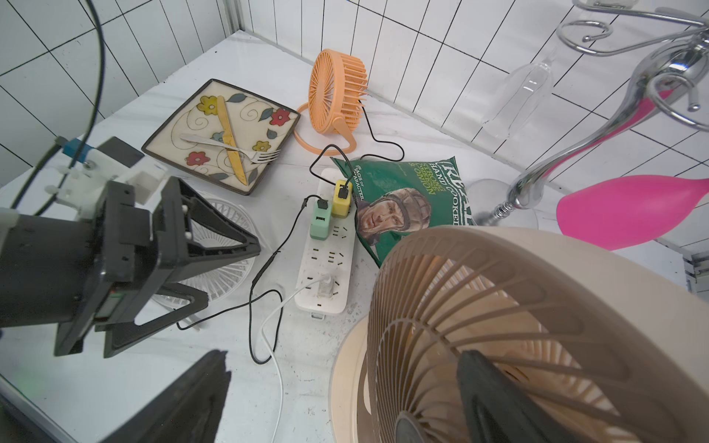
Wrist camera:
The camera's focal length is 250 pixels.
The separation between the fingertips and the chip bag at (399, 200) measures 293 millimeters.
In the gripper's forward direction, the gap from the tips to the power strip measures 245 millimeters.
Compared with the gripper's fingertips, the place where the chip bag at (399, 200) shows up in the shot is higher.
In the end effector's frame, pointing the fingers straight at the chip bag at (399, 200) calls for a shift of 73 millimeters right and 50 millimeters down.
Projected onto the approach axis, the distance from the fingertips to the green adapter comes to 249 millimeters.
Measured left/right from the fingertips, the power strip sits 36 millimeters left.
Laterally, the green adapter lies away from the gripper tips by 42 millimeters left.
